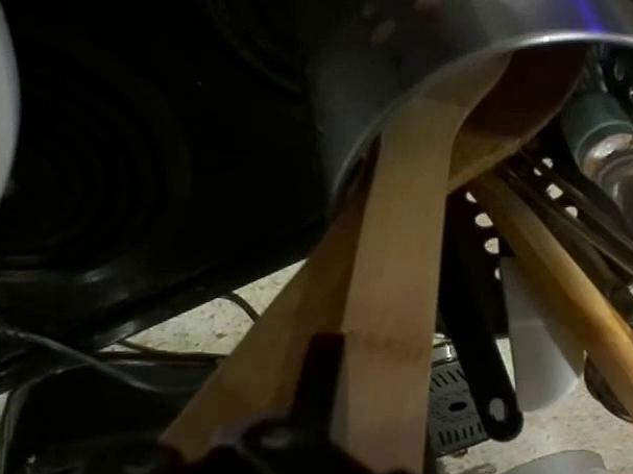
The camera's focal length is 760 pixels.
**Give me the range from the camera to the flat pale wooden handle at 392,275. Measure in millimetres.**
185

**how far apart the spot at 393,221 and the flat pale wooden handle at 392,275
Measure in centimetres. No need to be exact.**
2

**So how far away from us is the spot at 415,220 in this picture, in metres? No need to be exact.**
0.20

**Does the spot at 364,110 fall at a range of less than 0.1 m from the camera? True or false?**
False

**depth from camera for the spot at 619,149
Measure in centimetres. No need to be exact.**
26

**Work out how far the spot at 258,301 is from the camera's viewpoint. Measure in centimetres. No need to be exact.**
59

